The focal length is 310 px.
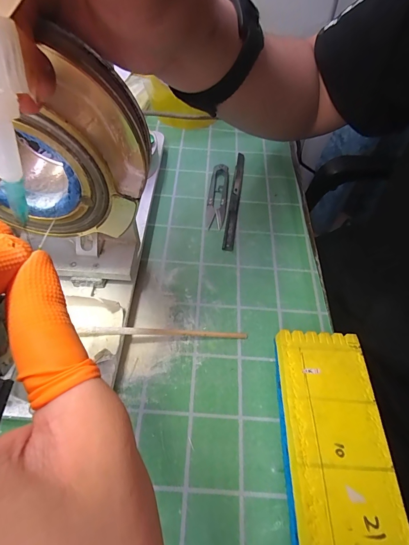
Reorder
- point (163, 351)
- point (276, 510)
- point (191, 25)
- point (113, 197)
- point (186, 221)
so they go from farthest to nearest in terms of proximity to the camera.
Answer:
point (186, 221), point (163, 351), point (276, 510), point (113, 197), point (191, 25)

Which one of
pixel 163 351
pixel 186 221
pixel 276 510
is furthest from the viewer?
pixel 186 221

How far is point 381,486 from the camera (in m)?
0.20

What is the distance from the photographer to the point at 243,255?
1.077ft

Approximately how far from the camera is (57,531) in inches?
2.68

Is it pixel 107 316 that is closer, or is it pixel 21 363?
pixel 21 363

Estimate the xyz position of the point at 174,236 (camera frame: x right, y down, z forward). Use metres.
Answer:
(-0.033, -0.039, 0.336)

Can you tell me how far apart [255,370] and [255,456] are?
0.06m

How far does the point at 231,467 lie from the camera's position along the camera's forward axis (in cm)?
22.1

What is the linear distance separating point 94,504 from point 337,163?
1.710 feet

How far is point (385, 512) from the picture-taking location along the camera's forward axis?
0.19 m

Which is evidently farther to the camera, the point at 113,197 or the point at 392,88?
the point at 392,88

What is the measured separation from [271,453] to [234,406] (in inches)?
1.64

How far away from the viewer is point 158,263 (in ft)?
1.04

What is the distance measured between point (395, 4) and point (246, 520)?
0.40 meters

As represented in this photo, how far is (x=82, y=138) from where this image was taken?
0.467 ft

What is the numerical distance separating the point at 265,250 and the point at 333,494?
21.5cm

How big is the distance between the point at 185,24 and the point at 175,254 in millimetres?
213

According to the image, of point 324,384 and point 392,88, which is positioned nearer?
point 324,384

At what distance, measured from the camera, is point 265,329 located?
282 mm

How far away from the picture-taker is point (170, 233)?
33.8 centimetres

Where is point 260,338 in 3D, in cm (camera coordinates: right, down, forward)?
(5.1, 6.0, 27.7)

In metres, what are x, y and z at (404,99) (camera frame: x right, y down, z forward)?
(0.184, -0.159, 0.282)
